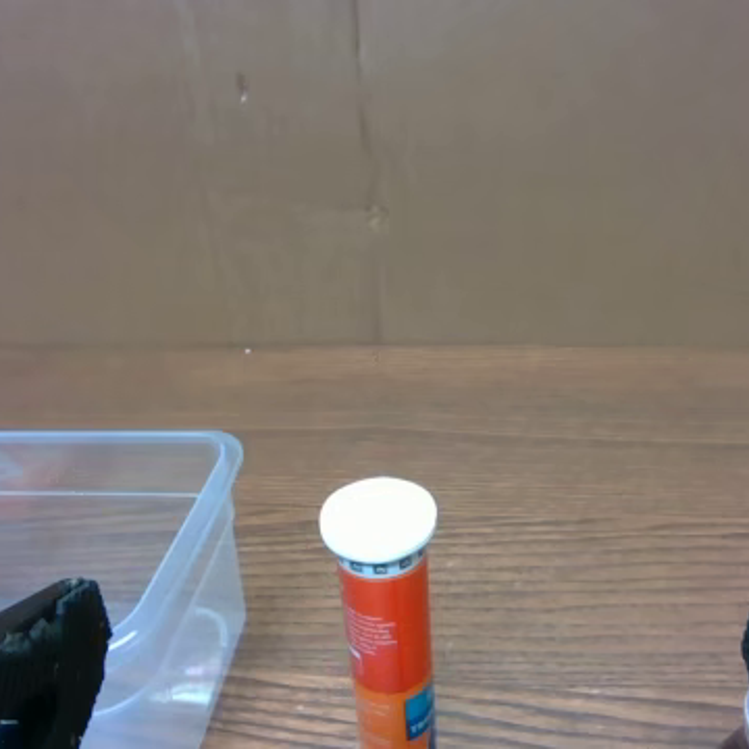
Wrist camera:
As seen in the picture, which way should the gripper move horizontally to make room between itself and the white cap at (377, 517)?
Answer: right
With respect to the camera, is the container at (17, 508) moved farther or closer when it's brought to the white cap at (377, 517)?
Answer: closer
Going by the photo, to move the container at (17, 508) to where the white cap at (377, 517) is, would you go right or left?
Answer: right
